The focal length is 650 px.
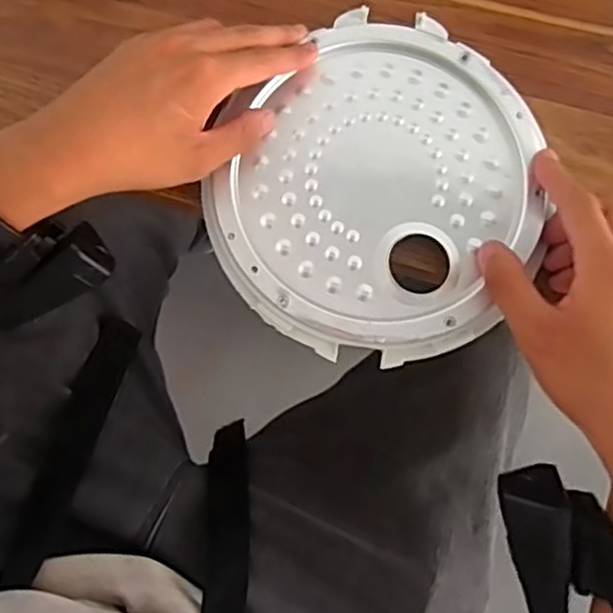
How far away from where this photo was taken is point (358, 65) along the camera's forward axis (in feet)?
1.220

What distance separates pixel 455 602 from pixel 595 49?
387mm

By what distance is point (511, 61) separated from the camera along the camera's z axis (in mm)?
391

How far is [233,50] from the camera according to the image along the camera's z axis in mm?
321

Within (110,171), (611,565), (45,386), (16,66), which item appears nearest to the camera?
(110,171)

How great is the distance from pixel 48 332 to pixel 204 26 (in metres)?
0.331

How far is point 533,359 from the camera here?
324 millimetres

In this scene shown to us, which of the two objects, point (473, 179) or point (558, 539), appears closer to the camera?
point (558, 539)

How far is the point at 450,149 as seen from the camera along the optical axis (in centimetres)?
37.4

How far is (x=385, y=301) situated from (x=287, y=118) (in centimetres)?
11.9

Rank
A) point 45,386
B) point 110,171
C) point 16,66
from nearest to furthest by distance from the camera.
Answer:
point 110,171
point 16,66
point 45,386

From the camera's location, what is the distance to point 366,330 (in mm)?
355

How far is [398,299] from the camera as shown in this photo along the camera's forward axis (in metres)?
0.363

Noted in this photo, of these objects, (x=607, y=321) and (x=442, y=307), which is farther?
(x=442, y=307)

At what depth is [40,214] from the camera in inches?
11.44

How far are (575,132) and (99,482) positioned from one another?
1.349 ft

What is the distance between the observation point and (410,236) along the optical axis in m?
0.365

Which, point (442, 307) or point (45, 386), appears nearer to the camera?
point (442, 307)

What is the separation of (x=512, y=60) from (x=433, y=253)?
0.137 m

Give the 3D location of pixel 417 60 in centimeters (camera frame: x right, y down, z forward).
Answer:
(6.6, -14.9, 37.4)

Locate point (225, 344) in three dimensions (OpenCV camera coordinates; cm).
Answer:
(-13.7, 5.1, 106.7)

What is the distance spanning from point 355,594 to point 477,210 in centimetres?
29.8

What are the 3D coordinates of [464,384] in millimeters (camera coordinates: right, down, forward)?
(124, 56, 557)
